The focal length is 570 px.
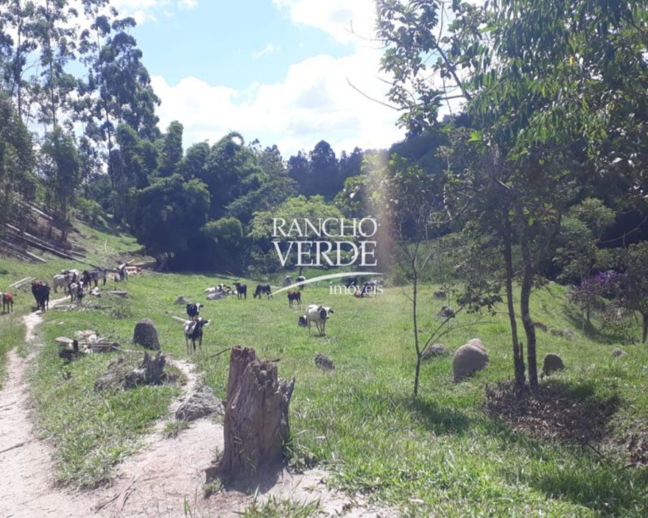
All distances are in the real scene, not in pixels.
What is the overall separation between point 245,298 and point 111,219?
1361 inches

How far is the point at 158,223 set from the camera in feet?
160

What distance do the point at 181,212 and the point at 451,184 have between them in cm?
4130

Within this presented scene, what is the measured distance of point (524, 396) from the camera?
10055 mm

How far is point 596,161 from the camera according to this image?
782 centimetres

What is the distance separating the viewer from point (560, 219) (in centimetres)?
1006

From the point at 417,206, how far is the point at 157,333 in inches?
360

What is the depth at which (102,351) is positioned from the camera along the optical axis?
1418 cm

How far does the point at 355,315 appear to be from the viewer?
25.8 m

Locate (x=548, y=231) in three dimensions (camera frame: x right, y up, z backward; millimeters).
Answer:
(4049, 488, -10219)

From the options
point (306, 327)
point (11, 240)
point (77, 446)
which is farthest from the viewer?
point (11, 240)

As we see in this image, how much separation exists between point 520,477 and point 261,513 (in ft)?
9.38

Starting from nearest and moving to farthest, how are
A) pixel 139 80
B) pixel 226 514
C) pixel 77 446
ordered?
pixel 226 514
pixel 77 446
pixel 139 80

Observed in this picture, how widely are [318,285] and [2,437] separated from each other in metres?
34.5

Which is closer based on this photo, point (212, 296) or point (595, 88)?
point (595, 88)

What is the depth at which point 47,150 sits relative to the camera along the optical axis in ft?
131

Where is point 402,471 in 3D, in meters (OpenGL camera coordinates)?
(0.86, -2.32, -6.18)

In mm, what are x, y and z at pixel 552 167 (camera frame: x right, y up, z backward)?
(3709, 1491, -9195)

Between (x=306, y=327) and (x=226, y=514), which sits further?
(x=306, y=327)

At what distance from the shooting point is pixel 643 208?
336 inches

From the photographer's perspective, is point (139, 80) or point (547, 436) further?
point (139, 80)

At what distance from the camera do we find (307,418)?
8031 millimetres

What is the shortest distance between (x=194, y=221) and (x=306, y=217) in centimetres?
1123
